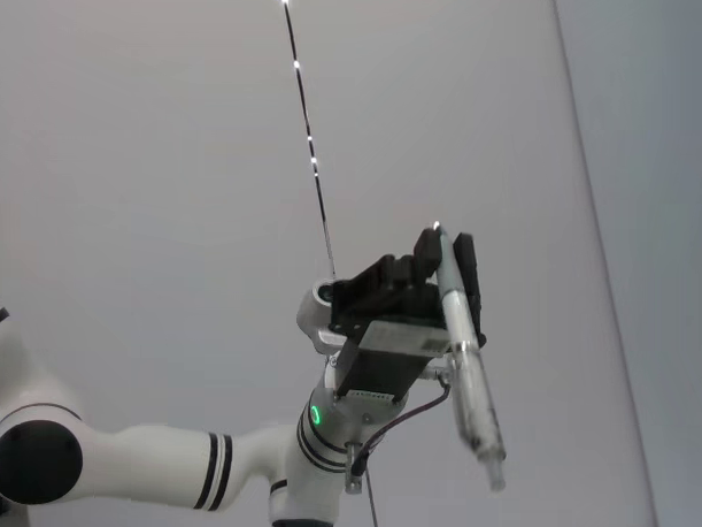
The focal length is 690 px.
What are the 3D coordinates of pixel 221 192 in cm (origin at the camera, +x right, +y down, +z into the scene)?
(-16.5, -9.0, 88.8)

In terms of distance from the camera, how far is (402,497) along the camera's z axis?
897mm

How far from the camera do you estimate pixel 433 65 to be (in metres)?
0.92

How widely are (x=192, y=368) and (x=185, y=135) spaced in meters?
0.29

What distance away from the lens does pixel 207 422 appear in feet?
2.83

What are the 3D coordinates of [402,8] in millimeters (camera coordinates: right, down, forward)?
(68, -335, 919)

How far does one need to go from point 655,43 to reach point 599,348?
383mm

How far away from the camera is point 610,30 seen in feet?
2.74

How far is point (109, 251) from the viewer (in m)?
0.86

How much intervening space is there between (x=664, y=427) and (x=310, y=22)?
673 mm

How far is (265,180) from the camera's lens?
89.7 cm

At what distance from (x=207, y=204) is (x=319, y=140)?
167 millimetres

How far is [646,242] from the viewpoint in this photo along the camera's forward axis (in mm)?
824

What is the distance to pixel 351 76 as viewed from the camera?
0.91 meters
